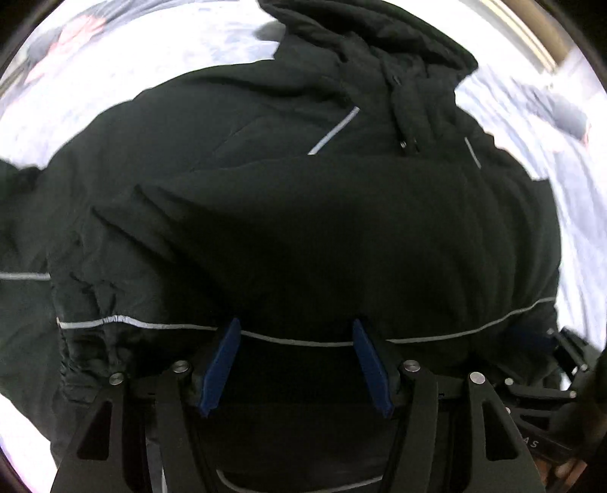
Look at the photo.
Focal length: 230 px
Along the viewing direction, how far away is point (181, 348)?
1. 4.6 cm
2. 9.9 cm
2
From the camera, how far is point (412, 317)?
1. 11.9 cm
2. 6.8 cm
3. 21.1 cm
1
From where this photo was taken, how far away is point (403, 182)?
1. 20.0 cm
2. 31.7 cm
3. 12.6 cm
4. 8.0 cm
3
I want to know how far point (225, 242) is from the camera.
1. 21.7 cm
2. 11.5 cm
2
